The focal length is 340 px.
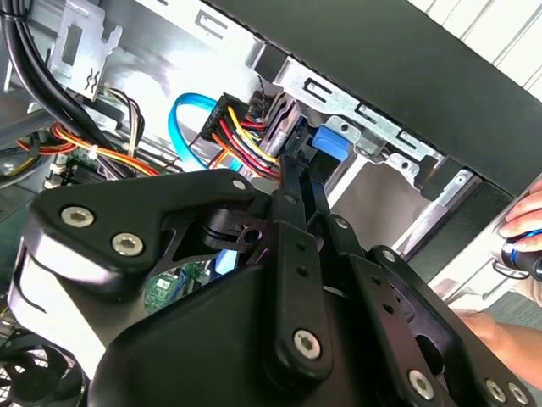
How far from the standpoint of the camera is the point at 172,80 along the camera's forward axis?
0.29m

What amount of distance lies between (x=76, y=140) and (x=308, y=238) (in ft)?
0.60

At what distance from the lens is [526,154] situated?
140mm

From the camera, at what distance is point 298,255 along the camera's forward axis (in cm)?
8.9

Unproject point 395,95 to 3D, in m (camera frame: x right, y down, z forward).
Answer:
(0.048, -0.041, 0.129)

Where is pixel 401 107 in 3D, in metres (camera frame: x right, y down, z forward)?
(0.052, -0.037, 0.131)

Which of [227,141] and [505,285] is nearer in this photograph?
[227,141]

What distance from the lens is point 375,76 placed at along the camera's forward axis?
12.6 cm

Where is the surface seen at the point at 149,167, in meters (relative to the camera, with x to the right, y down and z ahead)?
(-0.085, -0.024, 0.236)

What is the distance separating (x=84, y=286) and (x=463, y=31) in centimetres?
32.9

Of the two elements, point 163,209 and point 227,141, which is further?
point 227,141

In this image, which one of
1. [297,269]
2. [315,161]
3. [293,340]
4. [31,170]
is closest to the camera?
[293,340]

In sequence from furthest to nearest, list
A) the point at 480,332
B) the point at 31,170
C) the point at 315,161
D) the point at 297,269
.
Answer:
the point at 480,332 > the point at 31,170 > the point at 315,161 > the point at 297,269

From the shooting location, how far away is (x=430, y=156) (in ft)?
0.49

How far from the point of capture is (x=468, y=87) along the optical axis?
0.418 ft

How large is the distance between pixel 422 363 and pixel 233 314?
41 millimetres

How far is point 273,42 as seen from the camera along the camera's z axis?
12.1cm

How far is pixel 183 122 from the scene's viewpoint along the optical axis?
0.31 m

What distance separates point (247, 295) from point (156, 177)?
1.75 inches

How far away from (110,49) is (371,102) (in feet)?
0.61

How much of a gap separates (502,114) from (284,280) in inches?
4.63

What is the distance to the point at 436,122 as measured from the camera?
13.4 cm

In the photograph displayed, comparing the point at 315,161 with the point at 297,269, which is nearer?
the point at 297,269
